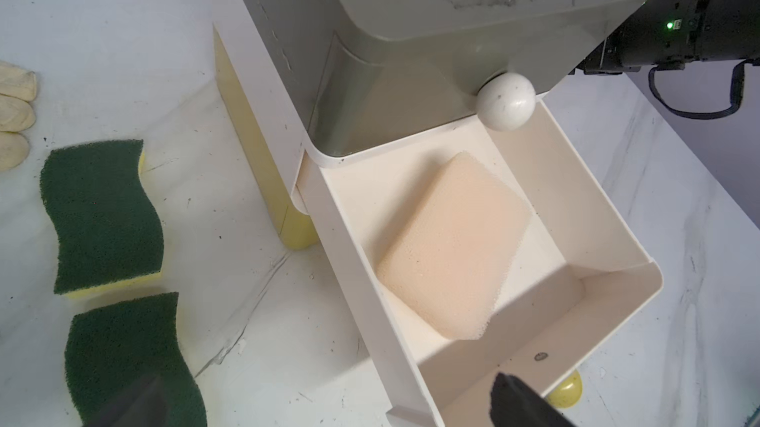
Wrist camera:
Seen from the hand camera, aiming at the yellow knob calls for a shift down.
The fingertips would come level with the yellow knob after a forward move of 2.7 in.
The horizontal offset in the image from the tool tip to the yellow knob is 5.6 in right.
